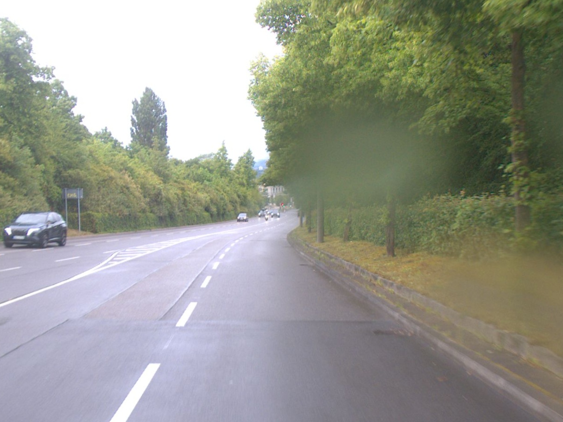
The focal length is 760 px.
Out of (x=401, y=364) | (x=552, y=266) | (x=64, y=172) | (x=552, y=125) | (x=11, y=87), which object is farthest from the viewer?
(x=64, y=172)

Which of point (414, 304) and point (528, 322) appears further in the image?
point (414, 304)

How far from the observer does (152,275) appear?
20364 mm

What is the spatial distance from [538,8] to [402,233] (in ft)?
47.1

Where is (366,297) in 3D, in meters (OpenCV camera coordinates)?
(1.64, 1.60, 14.54)

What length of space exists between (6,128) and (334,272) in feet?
120

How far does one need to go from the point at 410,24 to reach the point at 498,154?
14526 millimetres

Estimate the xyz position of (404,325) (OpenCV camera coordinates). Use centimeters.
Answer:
(180, 161, 1107)

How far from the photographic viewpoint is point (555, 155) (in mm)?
21371

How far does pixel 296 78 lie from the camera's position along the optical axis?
1954 cm

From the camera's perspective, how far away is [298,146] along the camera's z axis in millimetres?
37990

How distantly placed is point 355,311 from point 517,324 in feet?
15.2

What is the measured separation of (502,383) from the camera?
687 cm

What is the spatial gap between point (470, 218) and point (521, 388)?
8.49 meters

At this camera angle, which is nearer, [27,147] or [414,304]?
[414,304]

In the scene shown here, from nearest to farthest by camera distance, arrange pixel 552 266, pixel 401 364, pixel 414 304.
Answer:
pixel 401 364, pixel 552 266, pixel 414 304

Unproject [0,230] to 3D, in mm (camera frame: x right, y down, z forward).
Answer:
(-14213, 915, 38053)

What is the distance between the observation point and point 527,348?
761cm

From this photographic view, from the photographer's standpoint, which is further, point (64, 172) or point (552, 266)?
point (64, 172)

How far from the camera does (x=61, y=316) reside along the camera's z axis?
40.2 ft

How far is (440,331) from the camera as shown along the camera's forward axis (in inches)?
380

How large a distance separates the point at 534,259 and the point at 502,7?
4.37 m

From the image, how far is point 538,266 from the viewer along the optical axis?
11.6m
